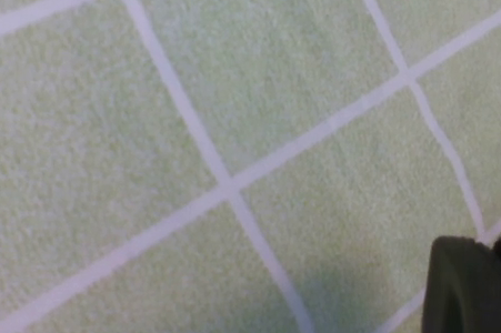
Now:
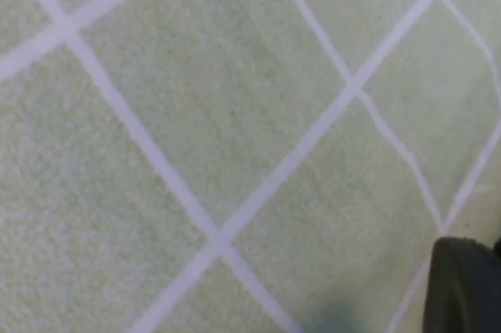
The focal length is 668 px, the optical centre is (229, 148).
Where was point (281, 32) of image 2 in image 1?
[335, 14]
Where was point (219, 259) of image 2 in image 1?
[225, 203]
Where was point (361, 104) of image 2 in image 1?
[411, 95]
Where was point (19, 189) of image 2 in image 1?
[52, 103]
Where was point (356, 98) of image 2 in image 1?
[406, 88]
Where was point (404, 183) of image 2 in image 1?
[445, 180]
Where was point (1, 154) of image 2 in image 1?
[42, 72]
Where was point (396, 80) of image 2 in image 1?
[458, 79]
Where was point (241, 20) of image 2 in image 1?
out of view
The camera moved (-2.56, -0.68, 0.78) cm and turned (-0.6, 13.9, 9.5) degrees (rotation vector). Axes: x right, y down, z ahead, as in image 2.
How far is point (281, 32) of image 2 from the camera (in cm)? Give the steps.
In image 1: (335, 14)
Lens distortion: small
With the camera's turn undone = (335, 14) rotated by (0.6, -13.9, -9.5) degrees = (149, 5)
Parallax in x = 149 - 281 = -132 px
Pixels from centre = 149 - 229 = -80 px
Depth = (focal length · move right - pixels from centre · move ahead) / parallax = (668 · (-2.56) - (-80) · 0.78) / (-132) = (-1710.08 - (-62.4)) / (-132) = -1647.68 / (-132) = 12.5 cm
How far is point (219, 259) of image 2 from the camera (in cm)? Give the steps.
In image 1: (225, 203)
Lens distortion: small
With the camera's turn undone = (225, 203) rotated by (0.6, -13.9, -9.5) degrees = (69, 211)
Parallax in x = 69 - 219 = -150 px
Pixels from centre = 69 - 229 = -160 px
Depth = (focal length · move right - pixels from centre · move ahead) / parallax = (668 · (-2.56) - (-160) · 0.78) / (-150) = (-1710.08 - (-124.8)) / (-150) = -1585.28 / (-150) = 10.6 cm
